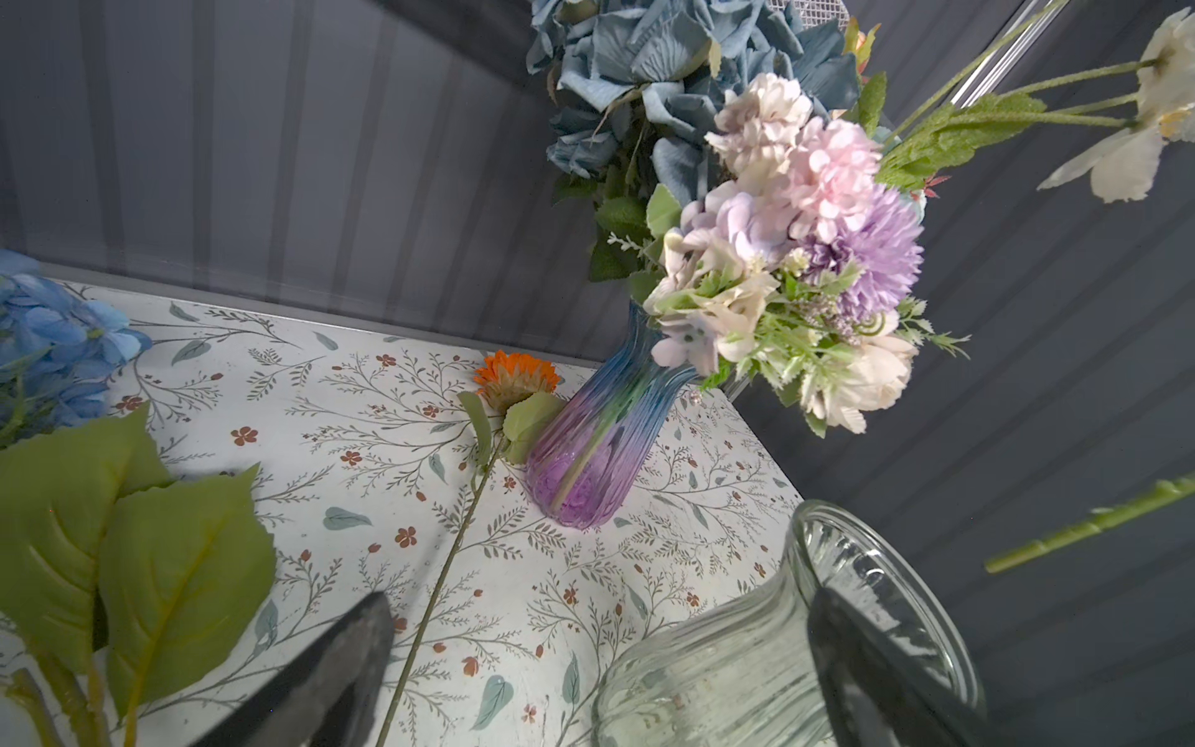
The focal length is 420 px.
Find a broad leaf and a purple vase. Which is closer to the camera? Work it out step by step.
Broad leaf: pixel (188, 548), depth ≈ 23.7 cm
Purple vase: pixel (587, 457), depth ≈ 37.3 cm
Comparison: 23.7 < 37.3
Answer: broad leaf
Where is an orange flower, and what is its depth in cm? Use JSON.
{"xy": [512, 377], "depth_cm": 43.6}
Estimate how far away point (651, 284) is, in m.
0.23
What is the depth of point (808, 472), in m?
0.75
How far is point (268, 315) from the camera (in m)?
0.42
